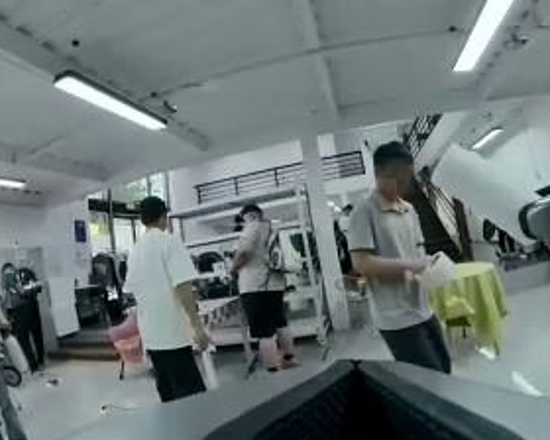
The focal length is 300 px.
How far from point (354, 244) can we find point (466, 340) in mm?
1920

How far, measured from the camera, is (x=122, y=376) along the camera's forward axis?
3273mm

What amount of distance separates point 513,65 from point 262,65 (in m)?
2.67

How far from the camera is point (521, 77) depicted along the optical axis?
2.71 metres

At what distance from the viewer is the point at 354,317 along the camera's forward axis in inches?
146.13

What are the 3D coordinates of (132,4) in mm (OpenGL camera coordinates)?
(-1023, 1384, -1723)

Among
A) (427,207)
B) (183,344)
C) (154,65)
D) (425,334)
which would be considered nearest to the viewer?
(425,334)

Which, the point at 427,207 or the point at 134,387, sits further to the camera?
the point at 427,207

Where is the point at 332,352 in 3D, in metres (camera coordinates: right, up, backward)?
(0.544, -1.373, -2.874)

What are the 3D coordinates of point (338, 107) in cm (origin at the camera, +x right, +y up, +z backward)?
(78.1, 148.1, -365.0)

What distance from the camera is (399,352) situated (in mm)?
1216

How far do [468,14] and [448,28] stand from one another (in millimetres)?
228

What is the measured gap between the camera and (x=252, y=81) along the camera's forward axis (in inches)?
113.88

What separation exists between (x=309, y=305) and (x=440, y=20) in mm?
3754

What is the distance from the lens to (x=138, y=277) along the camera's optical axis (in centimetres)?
166.8

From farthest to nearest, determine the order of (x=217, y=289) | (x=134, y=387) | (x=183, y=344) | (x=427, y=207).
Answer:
(x=427, y=207), (x=217, y=289), (x=134, y=387), (x=183, y=344)

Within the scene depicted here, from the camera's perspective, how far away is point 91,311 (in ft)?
19.17

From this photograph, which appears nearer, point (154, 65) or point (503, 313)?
point (503, 313)

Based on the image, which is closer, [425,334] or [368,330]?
[425,334]

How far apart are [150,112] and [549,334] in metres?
3.95

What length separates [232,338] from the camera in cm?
352.4

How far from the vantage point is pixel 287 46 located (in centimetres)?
236.9

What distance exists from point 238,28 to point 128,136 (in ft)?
7.47
